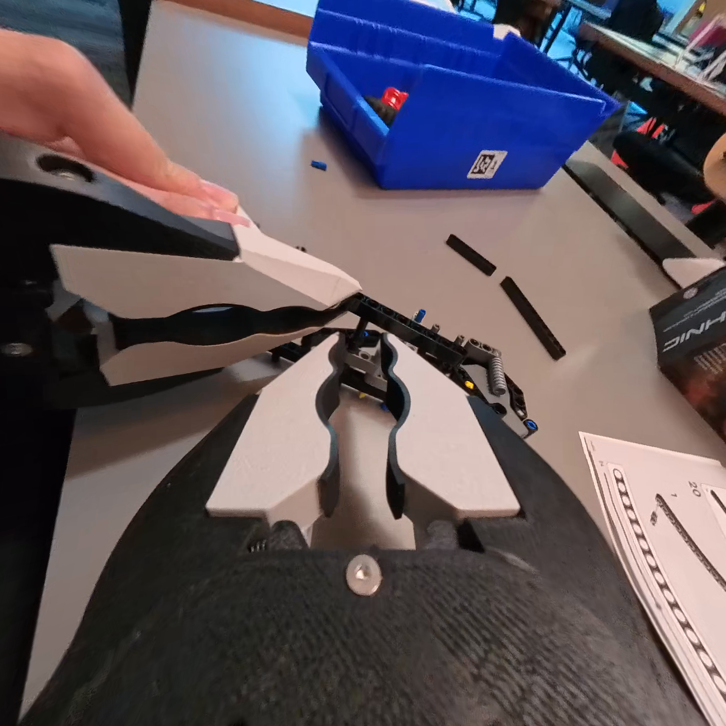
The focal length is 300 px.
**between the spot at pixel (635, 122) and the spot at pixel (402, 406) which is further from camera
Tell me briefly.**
The spot at pixel (635, 122) is farther.

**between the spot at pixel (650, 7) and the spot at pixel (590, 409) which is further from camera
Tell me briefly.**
The spot at pixel (650, 7) is farther.

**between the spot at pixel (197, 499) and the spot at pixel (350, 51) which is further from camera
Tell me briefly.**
The spot at pixel (350, 51) is farther.

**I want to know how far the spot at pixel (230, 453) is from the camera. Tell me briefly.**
Maybe 75mm.

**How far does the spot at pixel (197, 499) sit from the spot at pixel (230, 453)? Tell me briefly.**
The distance is about 12mm.

